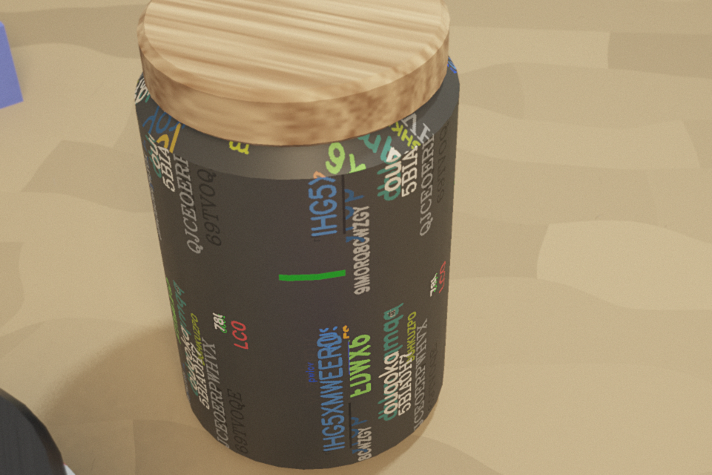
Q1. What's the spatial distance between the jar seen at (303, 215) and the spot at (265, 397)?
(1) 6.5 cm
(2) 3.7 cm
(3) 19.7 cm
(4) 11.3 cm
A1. (1) 6.5 cm

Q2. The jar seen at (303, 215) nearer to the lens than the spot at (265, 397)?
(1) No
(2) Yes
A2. (2) Yes

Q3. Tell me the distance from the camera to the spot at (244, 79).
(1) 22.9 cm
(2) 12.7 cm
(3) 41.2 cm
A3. (1) 22.9 cm

